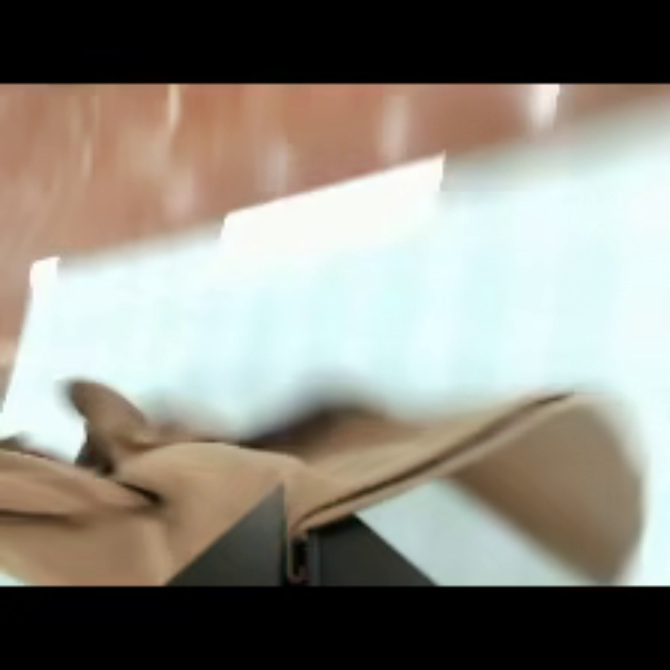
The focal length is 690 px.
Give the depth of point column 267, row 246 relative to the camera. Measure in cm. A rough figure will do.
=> ~71 centimeters
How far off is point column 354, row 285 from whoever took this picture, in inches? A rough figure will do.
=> ~25 inches
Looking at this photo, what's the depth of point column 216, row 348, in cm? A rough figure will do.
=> ~71 centimeters
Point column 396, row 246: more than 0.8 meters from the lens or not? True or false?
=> false
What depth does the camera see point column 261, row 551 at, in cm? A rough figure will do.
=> ~15 centimeters
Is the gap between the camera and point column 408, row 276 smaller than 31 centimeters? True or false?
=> false
